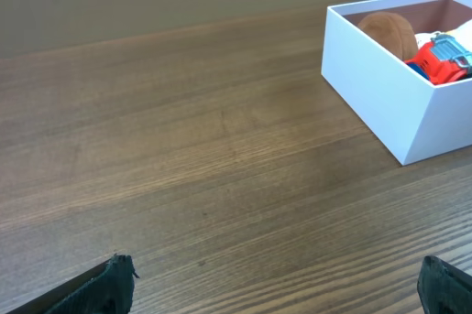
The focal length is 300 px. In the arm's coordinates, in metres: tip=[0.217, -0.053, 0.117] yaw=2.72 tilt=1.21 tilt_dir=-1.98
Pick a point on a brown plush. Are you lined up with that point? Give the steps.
Brown plush: at (388, 27)
Spot straight below the gripper: below the image
Gap right in the image ≈ 0.118 m
Gap up in the image ≈ 0.289 m
Image right, in the arm's axes = (cos(yaw), sin(yaw)) = (cos(2.72), sin(2.72)) = (-0.912, 0.409)
Image up, in the arm's axes = (-sin(yaw), cos(yaw)) = (-0.409, -0.912)
Move = gap right × image right + gap up × image up = 0.118 × (-0.912, 0.409) + 0.289 × (-0.409, -0.912) = (-0.226, -0.215) m
Goal = tip + move = (0.217, -0.053) + (-0.226, -0.215) = (-0.009, -0.268) m
Length of the move = √((-0.226)² + (-0.215)²) = 0.312 m
Lined up (within 0.02 m)? 0.312 ≥ 0.02, so no
